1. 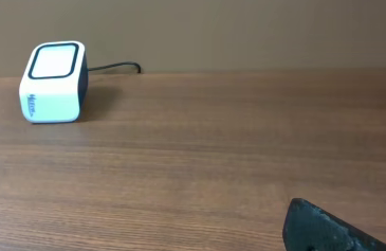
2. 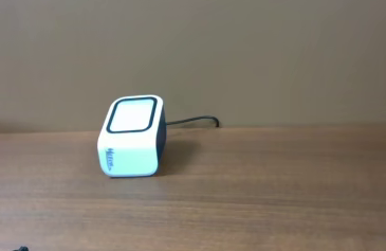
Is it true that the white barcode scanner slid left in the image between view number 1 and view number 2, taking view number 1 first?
No
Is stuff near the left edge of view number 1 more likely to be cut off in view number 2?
No
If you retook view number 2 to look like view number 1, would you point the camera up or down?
Down
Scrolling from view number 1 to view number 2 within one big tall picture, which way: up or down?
Up
